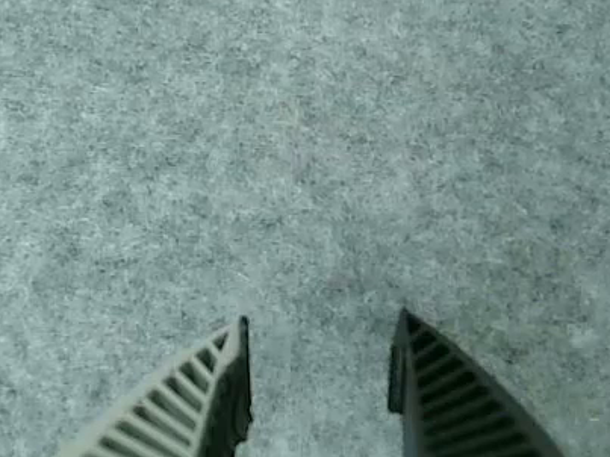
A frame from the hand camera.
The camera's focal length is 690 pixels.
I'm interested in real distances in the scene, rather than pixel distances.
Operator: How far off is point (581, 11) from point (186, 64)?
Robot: 0.120m.
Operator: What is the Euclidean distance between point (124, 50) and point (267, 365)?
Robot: 0.096m.
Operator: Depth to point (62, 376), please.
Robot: 0.178m.
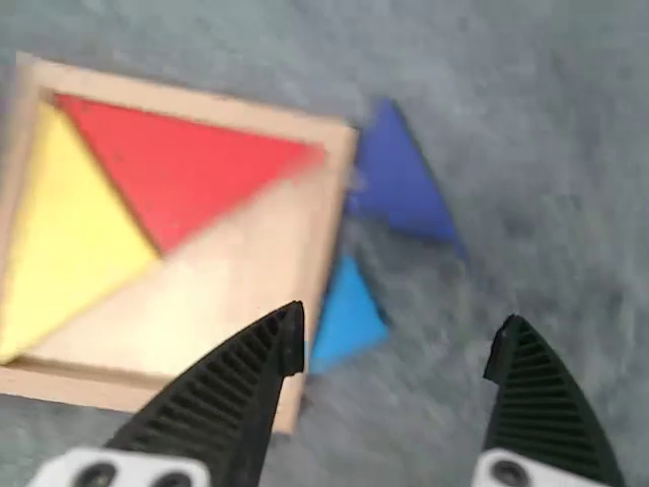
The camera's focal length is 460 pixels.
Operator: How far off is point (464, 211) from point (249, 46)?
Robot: 0.106m.
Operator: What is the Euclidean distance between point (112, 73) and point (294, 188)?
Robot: 0.082m.
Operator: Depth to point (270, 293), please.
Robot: 0.181m.
